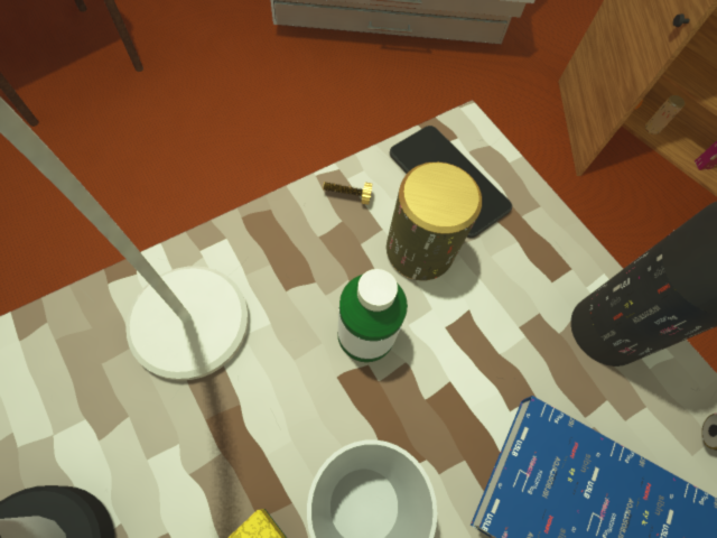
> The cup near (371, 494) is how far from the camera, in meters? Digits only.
0.416
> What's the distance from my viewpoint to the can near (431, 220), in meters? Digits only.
0.411
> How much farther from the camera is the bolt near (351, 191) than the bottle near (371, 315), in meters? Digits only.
0.152
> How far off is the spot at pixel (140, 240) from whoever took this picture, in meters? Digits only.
1.397
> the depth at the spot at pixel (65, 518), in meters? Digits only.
0.368
